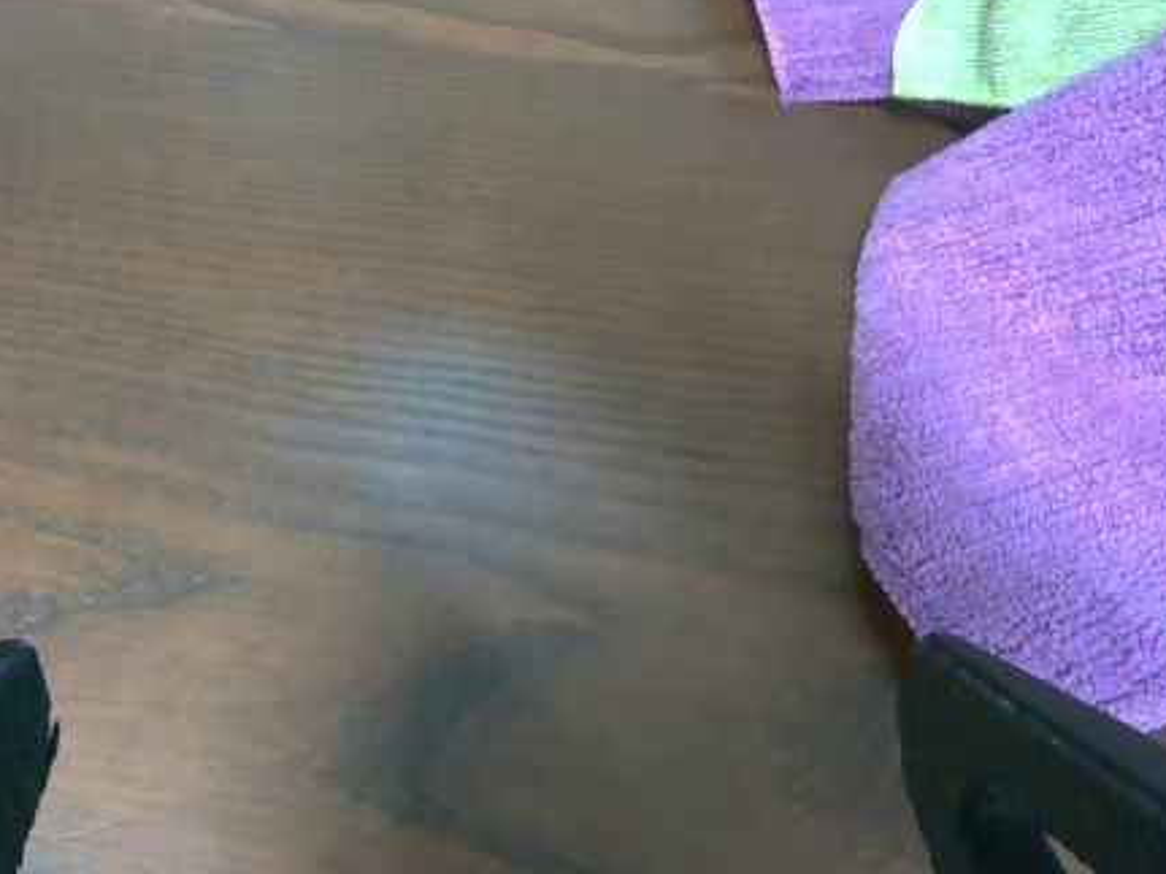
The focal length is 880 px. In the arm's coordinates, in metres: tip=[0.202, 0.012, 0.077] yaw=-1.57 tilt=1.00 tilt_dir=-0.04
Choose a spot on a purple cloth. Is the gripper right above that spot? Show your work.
Purple cloth: at (1097, 334)
Where the gripper would land: (428, 809)
Offset right in the image ≈ 0.166 m
Offset up in the image ≈ 0.108 m
Image right, in the arm's axes = (cos(yaw), sin(yaw)) = (cos(-1.57), sin(-1.57)) = (0.001, -1.000)
Image up, in the arm's axes = (-sin(yaw), cos(yaw)) = (1.000, 0.001)
Move = offset right × image right + offset up × image up = 0.166 × (0.001, -1.000) + 0.108 × (1.000, 0.001) = (0.108, -0.166) m
Target = tip + move = (0.202, 0.012) + (0.108, -0.166) = (0.310, -0.154) m
Distance to move = √(0.108² + (-0.166)²) = 0.198 m
Lined up (within 0.02 m)? 0.198 ≥ 0.02, so no
